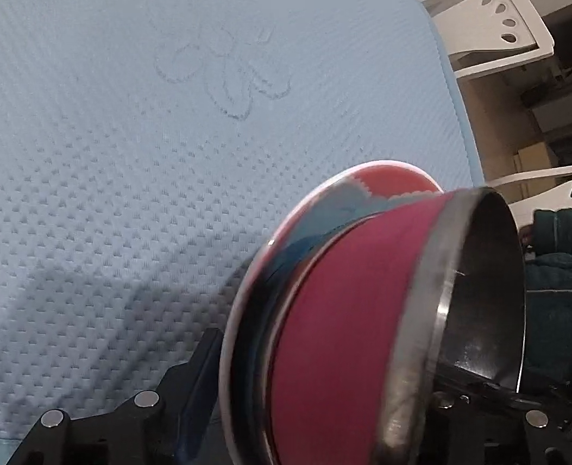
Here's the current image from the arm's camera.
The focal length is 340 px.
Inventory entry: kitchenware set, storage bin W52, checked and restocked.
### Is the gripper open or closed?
Partly open, around the red item

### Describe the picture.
A gripper's view shows a tilted red cup or bowl with a metallic rim over a pale-rimmed dish on a light blue textured cloth, with white plastic chairs in the background.

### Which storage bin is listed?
W52

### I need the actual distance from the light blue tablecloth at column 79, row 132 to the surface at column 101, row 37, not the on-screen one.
Roughly 5.7 cm

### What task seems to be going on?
The gripper seems to be placing a red metal-rimmed cup or bowl onto a dish, or lifting it off.

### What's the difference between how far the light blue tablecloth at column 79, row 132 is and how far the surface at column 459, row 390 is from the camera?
Roughly 4.6 cm

